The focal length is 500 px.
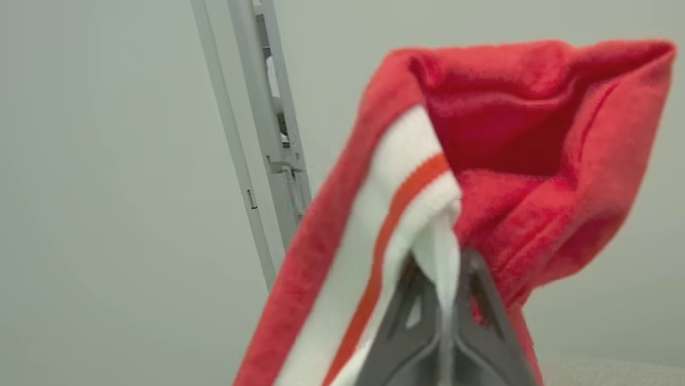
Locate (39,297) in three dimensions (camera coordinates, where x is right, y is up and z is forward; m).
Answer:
(-0.348, -0.124, 0.624)

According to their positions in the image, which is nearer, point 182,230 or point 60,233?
point 60,233

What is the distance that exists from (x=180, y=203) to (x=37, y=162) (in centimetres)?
19.1

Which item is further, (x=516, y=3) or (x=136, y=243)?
(x=136, y=243)

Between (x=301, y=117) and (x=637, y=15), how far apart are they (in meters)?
0.538

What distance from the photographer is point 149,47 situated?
73.2cm

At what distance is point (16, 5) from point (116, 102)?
0.462ft

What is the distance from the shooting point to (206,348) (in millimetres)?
808

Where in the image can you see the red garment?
(535,122)

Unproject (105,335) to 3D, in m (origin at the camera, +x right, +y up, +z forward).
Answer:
(-0.304, -0.187, 0.684)

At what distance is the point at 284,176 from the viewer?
945 millimetres

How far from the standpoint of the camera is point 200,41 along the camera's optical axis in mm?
798

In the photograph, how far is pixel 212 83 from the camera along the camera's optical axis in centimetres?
81.6

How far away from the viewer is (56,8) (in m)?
0.640

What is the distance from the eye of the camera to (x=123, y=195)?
2.320ft

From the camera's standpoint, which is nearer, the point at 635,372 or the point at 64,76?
the point at 635,372

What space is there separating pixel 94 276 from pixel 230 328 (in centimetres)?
24.5

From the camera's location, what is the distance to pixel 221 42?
32.60 inches
